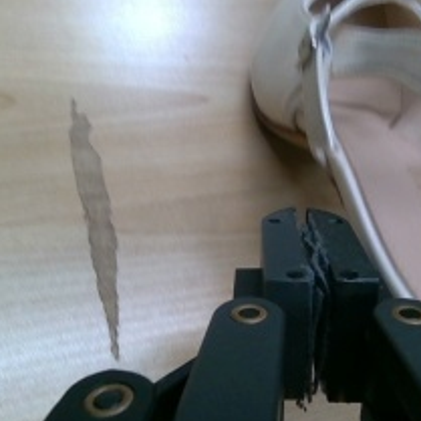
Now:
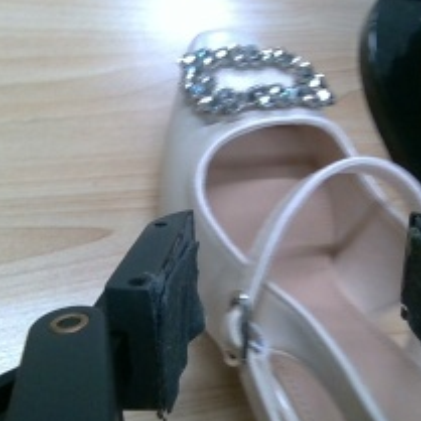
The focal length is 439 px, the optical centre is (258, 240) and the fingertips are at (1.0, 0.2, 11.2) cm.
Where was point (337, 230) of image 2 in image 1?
[402, 103]
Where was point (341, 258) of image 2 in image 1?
[399, 124]
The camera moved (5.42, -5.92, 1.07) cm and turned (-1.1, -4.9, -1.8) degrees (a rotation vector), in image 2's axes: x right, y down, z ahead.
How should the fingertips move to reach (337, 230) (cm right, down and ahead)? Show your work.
In image 1: (402, 103)
Lens distortion: small
Corrected for the turn = (402, 103) rotated by (1.1, 4.9, 1.8) degrees = (451, 94)
Disparity in y = 94 - 230 = -136 px
Pixels from centre = 94 - 240 = -146 px
Depth = (focal length * move down - pixels from centre * move ahead) / disparity = (439 * (-5.92) - (-146) * 1.07) / (-136) = (-2598.88 - (-156.22)) / (-136) = -2442.66 / (-136) = 18.0 cm
Right of the camera = (x - centre x) * depth / focal length = (337 - 258) * 18.0 / 439 = 3.2 cm
Down from the camera = (y - centre y) * depth / focal length = (230 - 240) * 18.0 / 439 = -0.4 cm
From the fingertips = (right, down, depth) - fingertips = (3.2, -0.4, 18.0) - (1.0, 0.2, 11.2) = (2.2, -0.6, 6.8) cm
Between the fingers? no
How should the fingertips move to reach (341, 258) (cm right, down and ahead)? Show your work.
In image 1: (399, 124)
Lens distortion: small
Corrected for the turn = (399, 124) rotated by (1.1, 4.9, 1.8) degrees = (446, 116)
Disparity in y = 116 - 258 = -142 px
Pixels from centre = 116 - 240 = -124 px
Depth = (focal length * move down - pixels from centre * move ahead) / disparity = (439 * (-5.92) - (-124) * 1.07) / (-142) = (-2598.88 - (-132.68)) / (-142) = -2466.2 / (-142) = 17.4 cm
Right of the camera = (x - centre x) * depth / focal length = (341 - 258) * 17.4 / 439 = 3.3 cm
Down from the camera = (y - centre y) * depth / focal length = (258 - 240) * 17.4 / 439 = 0.7 cm
From the fingertips = (right, down, depth) - fingertips = (3.3, 0.7, 17.4) - (1.0, 0.2, 11.2) = (2.3, 0.5, 6.2) cm
Between the fingers? no
